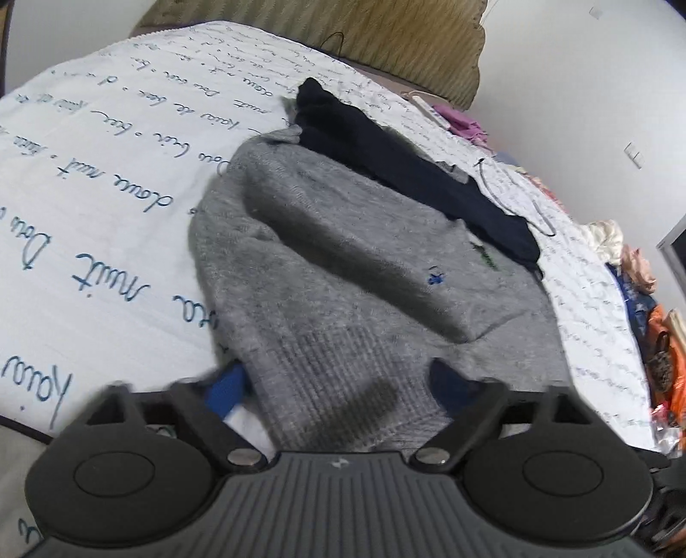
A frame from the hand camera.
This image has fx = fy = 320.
Find the real distance, not the image one, between pixel (451,61) and pixel (443,35). Measure in cm. Tell me briefly. Answer: A string stretched from pixel (451,61) to pixel (443,35) would measure 25.1 centimeters.
Pixel (451,61) vs pixel (301,28): is the first one nearer the camera? Yes or no? Answer: no
Camera distance of pixel (549,141), in cm? Tell me briefly. Answer: Along the camera's viewing axis, pixel (549,141) is 168.6 centimeters out.
From the camera, how far is pixel (384,85), in cm? Tell me briefly. Answer: Pixel (384,85) has a depth from the camera of 109.7 centimeters.
Please determine how far apart pixel (549,141) and pixel (280,240) are. Measure in cm. Tell me briefly. Answer: The distance separating pixel (549,141) and pixel (280,240) is roughly 230.4 centimeters.
the depth at pixel (115,340), in cm? Tell me briefly. Answer: The z-distance from the camera to pixel (115,340) is 11.8 centimeters.
